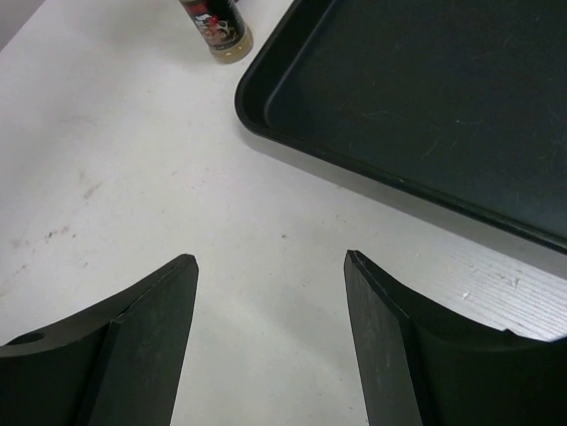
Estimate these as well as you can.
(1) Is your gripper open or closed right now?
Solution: Open
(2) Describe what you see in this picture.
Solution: Two black gripper fingers reach over a worn, off-white surface with a dark tray on the right and part of a small bottle or jar with a dark, colourful label at the top.
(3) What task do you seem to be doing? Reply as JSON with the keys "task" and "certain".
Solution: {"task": "possibly moving the small labelled container into or out of the dark tray", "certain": false}
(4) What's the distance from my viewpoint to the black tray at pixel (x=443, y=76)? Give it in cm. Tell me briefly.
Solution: Measured from the camera, the black tray at pixel (x=443, y=76) is 27.0 cm away.
